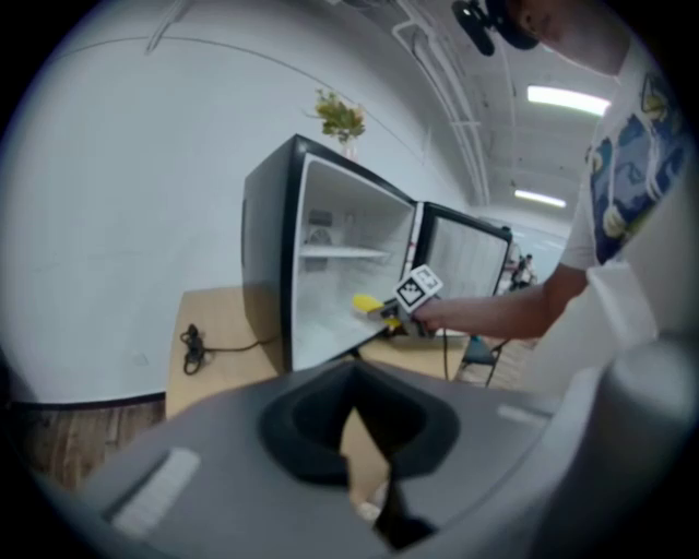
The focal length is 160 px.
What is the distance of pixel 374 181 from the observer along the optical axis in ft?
1.025

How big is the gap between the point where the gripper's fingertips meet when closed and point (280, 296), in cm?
18.5

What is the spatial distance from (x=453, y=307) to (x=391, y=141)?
1725 mm

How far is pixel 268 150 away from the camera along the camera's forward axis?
69.8cm

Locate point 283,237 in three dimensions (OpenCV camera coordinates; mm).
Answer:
(-96, -61, 222)

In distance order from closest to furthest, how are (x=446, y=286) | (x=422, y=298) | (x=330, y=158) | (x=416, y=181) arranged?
(x=330, y=158) < (x=422, y=298) < (x=446, y=286) < (x=416, y=181)

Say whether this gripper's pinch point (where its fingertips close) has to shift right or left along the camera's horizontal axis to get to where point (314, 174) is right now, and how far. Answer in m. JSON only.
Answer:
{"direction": "left", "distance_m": 0.075}

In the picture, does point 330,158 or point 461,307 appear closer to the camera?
point 330,158

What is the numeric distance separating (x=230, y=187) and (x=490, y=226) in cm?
113.3

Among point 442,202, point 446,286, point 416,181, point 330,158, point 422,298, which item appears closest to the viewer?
point 330,158

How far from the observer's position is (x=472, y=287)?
52.4cm

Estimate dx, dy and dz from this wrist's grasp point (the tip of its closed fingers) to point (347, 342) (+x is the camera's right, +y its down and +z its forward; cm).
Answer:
(-1.7, 12.8, 35.0)

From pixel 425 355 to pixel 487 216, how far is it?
5418 millimetres

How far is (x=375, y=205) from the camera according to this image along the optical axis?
0.487 meters

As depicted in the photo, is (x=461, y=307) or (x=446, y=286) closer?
(x=461, y=307)

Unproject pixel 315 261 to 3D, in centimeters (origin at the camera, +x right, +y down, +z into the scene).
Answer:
(-11.6, -6.0, 52.4)

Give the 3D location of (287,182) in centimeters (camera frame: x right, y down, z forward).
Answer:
(-8.7, -13.4, 19.9)

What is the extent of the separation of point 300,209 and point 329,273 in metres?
0.367

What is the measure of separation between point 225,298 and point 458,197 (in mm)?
4271

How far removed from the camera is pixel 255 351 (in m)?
0.414

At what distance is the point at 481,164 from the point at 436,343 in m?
3.369

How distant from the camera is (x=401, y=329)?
557 millimetres

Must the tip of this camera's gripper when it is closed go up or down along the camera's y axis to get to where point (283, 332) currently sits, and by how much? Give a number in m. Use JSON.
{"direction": "down", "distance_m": 0.039}

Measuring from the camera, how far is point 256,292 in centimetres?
35.7

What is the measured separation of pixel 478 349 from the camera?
1115 mm

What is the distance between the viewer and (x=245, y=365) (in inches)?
14.10

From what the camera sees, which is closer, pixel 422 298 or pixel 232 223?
pixel 422 298
